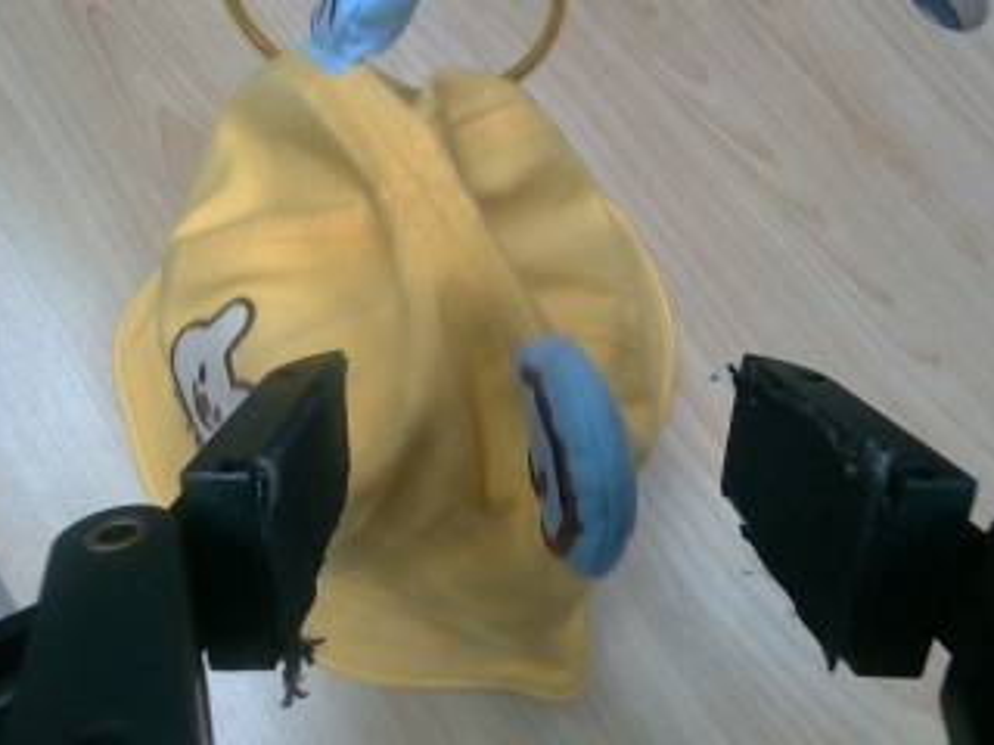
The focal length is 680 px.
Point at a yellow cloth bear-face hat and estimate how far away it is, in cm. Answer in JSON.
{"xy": [405, 237], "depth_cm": 13.0}
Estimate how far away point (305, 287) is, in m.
0.16
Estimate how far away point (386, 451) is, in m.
0.14
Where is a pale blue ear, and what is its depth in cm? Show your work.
Pixel: (343, 38)
Endpoints: (309, 37), (396, 37)
Span in pixels = 396 - 309 = 87 px
Actual span ~ 2.0 cm
Distance from the camera = focal length * actual span / span in pixels = 680 * 2.0 / 87 = 15.6 cm
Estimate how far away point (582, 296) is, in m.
0.19
